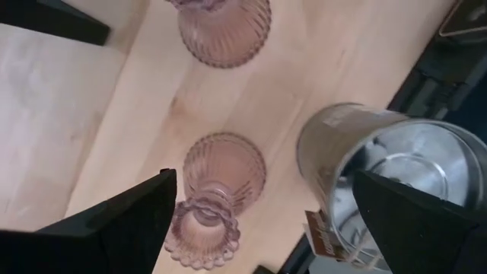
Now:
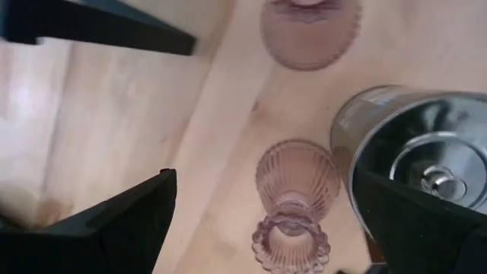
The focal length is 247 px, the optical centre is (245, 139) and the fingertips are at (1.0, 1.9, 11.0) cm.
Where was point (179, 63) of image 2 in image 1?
[91, 53]
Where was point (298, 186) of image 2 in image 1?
[223, 178]
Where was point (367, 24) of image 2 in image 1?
[276, 29]
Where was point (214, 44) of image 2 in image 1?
[130, 35]
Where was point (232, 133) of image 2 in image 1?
[151, 129]
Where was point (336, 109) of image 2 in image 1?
[254, 106]
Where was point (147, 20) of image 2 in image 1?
[57, 4]
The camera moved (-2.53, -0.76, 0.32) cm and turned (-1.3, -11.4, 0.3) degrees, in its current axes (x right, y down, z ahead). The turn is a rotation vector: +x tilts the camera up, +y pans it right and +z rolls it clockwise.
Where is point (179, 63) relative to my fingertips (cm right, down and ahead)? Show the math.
In image 1: (91, 53)
Lens distortion: small
Corrected for the turn = (91, 53) rotated by (1.3, 11.4, -0.3) degrees = (151, 56)
Shift in x = 151 - 179 = -28 px
Pixels from centre = 151 - 245 = -94 px
Depth = (focal length * move right - pixels from centre * move ahead) / shift = (247 * (-2.53) - (-94) * 0.32) / (-28) = (-624.91 - (-30.08)) / (-28) = -594.83 / (-28) = 21.2 cm
Right of the camera = (x - centre x) * depth / focal length = (179 - 245) * 21.2 / 247 = -5.7 cm
Down from the camera = (y - centre y) * depth / focal length = (63 - 139) * 21.2 / 247 = -6.5 cm
Offset = (right, down, depth) - fingertips = (-5.7, -6.5, 21.2) - (1.0, 1.9, 11.0) = (-6.7, -8.4, 10.2) cm
If I closed now, would that point be between the fingertips? no
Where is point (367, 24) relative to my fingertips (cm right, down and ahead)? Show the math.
In image 1: (276, 29)
Lens distortion: small
Corrected for the turn = (276, 29) rotated by (1.3, 11.4, -0.3) degrees = (328, 17)
Shift in x = 328 - 367 = -39 px
Pixels from centre = 328 - 245 = 83 px
Depth = (focal length * move right - pixels from centre * move ahead) / shift = (247 * (-2.53) - 83 * 0.32) / (-39) = (-624.91 - 26.56) / (-39) = -651.47 / (-39) = 16.7 cm
Right of the camera ≈ 8.4 cm
Down from the camera ≈ -7.8 cm
Offset = (right, down, depth) - fingertips = (8.4, -7.8, 16.7) - (1.0, 1.9, 11.0) = (7.4, -9.7, 5.7) cm
If I closed now, would that point be between the fingertips? no
